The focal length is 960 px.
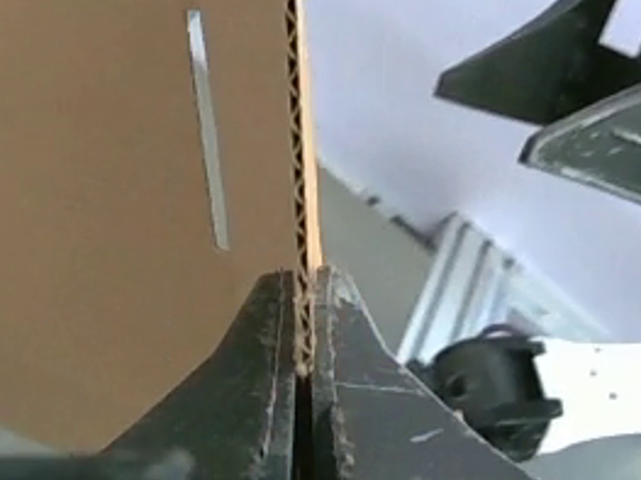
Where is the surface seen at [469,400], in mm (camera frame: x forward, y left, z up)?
(642, -98, -106)

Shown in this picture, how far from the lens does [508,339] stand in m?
0.666

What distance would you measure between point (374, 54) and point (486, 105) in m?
0.453

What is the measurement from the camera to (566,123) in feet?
1.226

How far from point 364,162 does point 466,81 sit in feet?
1.701

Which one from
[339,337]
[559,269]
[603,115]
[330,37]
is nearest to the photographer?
[339,337]

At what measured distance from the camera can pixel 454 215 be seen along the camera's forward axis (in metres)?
0.983

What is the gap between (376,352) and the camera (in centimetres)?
10.8

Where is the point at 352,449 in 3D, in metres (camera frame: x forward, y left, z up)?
(0.081, -0.003, -0.017)

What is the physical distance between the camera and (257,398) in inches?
3.71

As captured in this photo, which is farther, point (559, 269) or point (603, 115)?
point (559, 269)

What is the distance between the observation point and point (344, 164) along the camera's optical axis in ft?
3.235

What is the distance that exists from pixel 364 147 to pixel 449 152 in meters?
0.086

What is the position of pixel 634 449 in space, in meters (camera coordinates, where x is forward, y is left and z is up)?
(0.907, -0.293, -0.194)

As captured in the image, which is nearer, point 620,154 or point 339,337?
point 339,337

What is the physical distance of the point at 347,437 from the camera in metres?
0.084

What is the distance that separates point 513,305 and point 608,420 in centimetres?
30.0

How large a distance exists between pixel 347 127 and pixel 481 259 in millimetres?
187

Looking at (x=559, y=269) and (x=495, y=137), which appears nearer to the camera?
(x=495, y=137)

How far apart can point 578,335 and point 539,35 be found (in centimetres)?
57.6

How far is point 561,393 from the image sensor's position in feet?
2.119

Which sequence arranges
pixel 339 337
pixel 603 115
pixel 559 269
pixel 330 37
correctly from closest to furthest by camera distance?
pixel 339 337 → pixel 603 115 → pixel 330 37 → pixel 559 269

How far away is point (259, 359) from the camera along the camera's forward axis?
0.343ft
